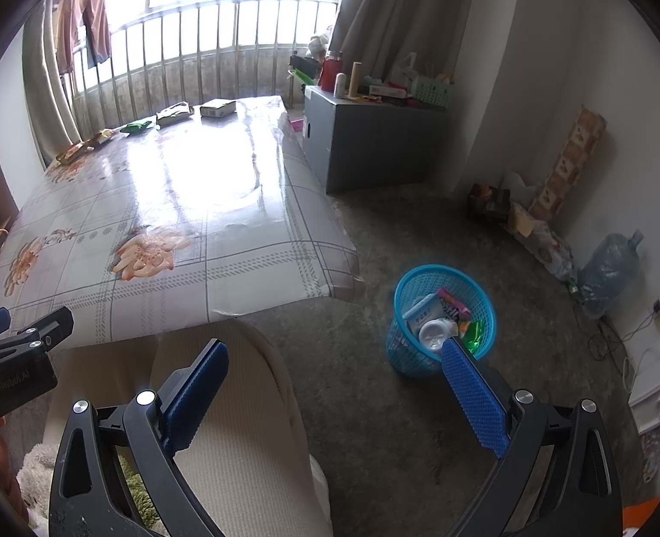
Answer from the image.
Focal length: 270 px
what depth is pixel (300, 192) at
In cm, please.
approximately 29.7cm
what depth is pixel (386, 340) at
In cm, please.
approximately 67.9cm
what depth is pixel (522, 158) at
In cm, please.
approximately 113.4cm
